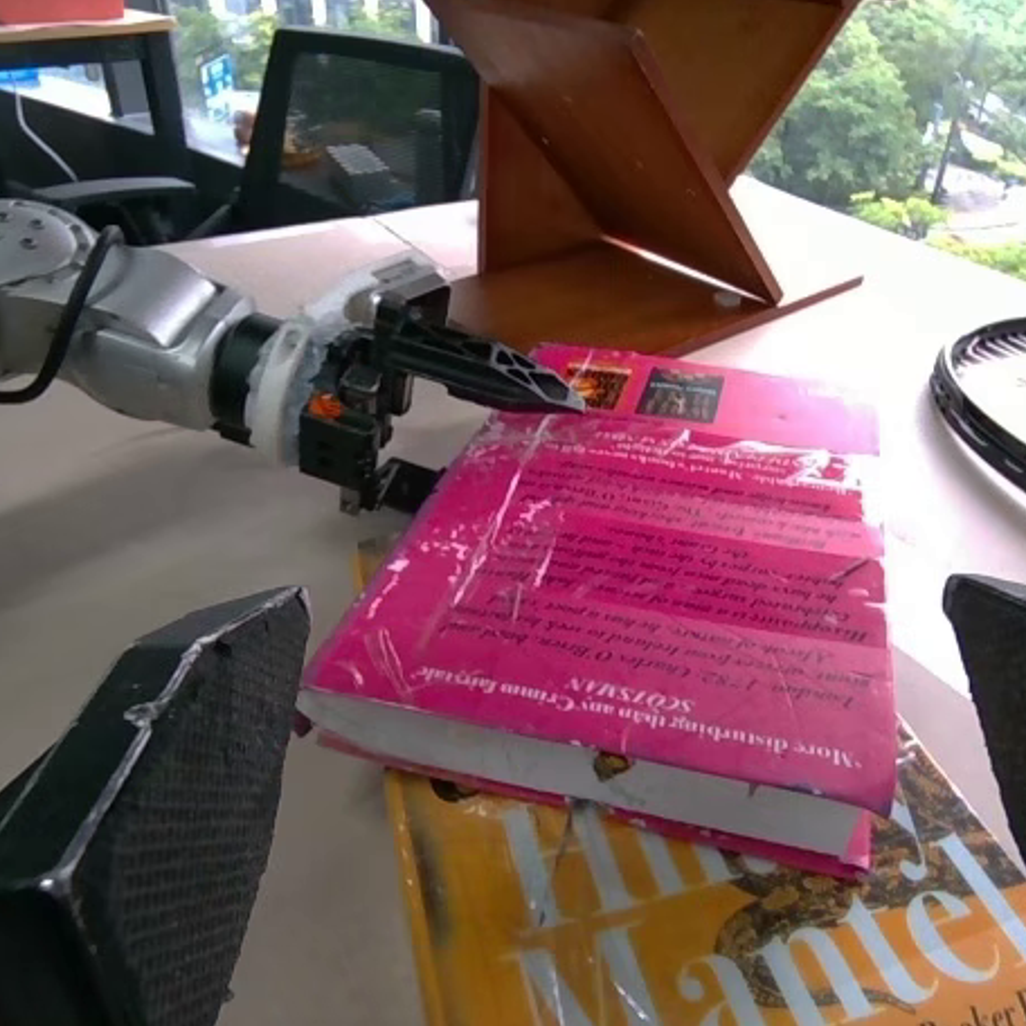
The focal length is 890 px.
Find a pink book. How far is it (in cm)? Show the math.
Pixel: (628, 613)
Opposite edges: (410, 530), (888, 642)
Span in pixels = sqrt((888 - 410)^2 + (642 - 530)^2) = 491 px
True span: about 15.0 cm
Depth = focal length * true span / span in pixels = 890 * 15.0 / 491 = 27.2 cm
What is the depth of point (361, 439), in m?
0.320
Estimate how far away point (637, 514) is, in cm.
30.1
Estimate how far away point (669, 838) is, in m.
0.229
